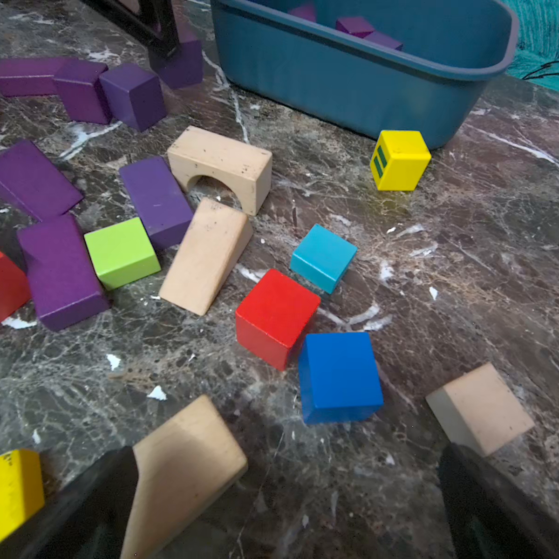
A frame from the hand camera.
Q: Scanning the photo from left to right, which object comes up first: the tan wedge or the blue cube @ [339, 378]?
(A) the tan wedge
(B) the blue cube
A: A
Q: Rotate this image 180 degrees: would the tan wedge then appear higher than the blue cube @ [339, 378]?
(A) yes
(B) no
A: A
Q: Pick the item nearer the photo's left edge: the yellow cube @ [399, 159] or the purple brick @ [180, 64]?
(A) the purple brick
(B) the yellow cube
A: A
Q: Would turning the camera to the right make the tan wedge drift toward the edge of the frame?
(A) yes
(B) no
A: A
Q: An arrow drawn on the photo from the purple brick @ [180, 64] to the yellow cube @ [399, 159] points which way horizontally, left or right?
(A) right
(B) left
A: A
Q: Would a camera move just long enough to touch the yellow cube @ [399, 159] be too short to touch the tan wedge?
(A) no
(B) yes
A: A
